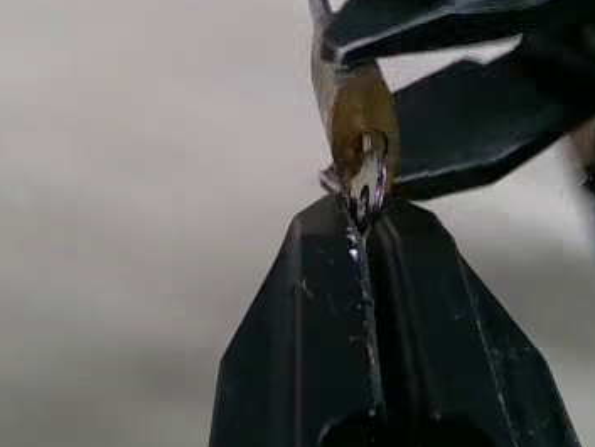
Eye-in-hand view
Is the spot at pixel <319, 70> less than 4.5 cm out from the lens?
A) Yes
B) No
B
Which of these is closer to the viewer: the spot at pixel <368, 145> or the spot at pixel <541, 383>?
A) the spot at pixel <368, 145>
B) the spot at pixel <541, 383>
B
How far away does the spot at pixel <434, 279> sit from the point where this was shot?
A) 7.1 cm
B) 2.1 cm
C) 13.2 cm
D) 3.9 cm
A
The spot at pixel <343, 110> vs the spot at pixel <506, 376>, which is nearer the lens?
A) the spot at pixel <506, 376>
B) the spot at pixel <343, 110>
A
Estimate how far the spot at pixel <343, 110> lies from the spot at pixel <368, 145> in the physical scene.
0.6 cm.
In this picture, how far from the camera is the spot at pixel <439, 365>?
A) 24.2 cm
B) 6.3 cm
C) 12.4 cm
B
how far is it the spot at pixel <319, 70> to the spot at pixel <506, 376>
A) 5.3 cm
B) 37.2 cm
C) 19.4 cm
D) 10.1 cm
A
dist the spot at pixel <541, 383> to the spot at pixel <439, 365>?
1.1 cm.
